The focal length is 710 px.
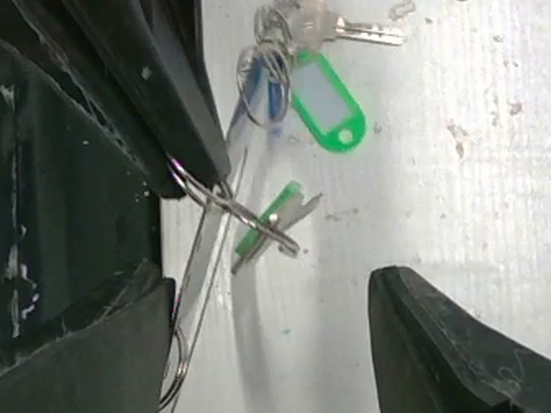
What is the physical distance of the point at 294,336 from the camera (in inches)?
11.73

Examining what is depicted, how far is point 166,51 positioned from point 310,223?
0.171 metres

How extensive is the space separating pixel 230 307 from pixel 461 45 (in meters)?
0.147

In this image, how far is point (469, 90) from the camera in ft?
0.966

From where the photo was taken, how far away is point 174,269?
30.7 centimetres

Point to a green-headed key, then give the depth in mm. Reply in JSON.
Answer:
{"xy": [323, 99], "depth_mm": 303}

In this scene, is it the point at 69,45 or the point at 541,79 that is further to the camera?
the point at 541,79

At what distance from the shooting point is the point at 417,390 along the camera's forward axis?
4.02 inches

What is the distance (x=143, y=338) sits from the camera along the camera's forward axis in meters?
0.127

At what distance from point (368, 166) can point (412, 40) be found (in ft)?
0.186

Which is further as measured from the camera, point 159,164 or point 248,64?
point 248,64

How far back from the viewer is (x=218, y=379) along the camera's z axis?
0.989 ft

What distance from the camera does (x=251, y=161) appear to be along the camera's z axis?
1.002 ft

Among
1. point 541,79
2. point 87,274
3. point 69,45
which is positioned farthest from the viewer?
point 87,274

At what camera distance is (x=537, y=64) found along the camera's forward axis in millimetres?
291

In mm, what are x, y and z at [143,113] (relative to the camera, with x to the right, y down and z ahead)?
(-26, -18, 139)

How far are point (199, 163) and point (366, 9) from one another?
0.595 ft

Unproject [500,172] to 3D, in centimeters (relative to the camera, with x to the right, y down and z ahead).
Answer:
(9.2, -1.4, 29.1)
